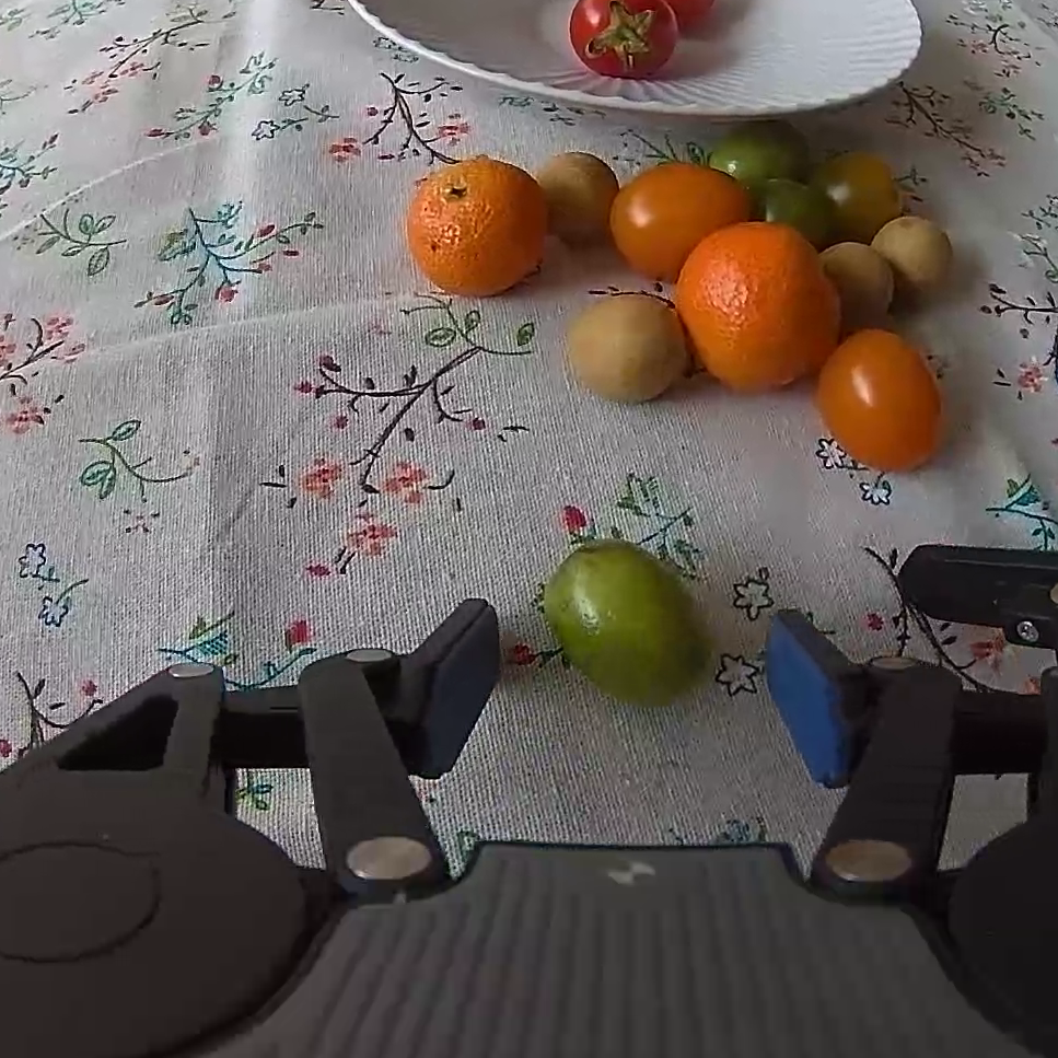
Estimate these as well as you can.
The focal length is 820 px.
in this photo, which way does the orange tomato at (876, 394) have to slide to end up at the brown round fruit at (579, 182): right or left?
Left.
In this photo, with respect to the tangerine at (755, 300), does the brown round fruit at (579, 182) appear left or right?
Left.
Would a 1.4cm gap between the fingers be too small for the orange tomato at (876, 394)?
Yes.
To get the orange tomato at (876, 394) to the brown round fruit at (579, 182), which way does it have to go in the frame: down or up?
Up.
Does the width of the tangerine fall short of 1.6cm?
No.
